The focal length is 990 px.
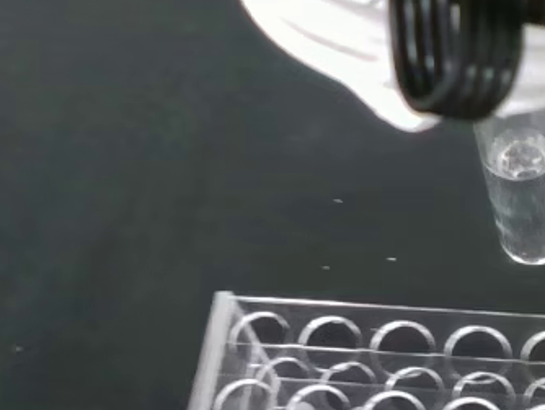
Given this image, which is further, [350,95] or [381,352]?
[350,95]

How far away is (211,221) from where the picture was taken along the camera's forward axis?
1.472 feet

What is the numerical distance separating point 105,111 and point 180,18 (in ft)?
0.217

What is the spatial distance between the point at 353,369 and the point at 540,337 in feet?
0.241

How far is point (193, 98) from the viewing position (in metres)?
0.492

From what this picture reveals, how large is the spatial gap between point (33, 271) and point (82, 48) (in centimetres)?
13.3

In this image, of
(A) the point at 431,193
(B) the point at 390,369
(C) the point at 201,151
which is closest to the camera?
(B) the point at 390,369

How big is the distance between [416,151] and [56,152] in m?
0.175

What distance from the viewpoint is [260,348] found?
389mm

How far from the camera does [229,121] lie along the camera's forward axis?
478 millimetres

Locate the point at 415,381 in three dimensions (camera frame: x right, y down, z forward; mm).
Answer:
(55, 68, 380)

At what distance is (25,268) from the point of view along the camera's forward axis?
45.6 cm

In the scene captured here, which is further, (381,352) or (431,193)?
(431,193)

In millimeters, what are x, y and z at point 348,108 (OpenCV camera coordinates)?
(36, -45, 467)

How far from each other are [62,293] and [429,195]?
0.167m

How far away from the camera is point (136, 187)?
469 mm

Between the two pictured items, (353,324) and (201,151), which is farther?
(201,151)

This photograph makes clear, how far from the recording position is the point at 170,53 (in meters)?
0.512

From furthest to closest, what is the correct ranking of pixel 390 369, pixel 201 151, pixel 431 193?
pixel 201 151
pixel 431 193
pixel 390 369

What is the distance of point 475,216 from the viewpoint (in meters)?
0.419

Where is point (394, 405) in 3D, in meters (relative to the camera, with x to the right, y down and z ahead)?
(0.046, 0.077, 0.377)

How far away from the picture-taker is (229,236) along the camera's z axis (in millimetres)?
442
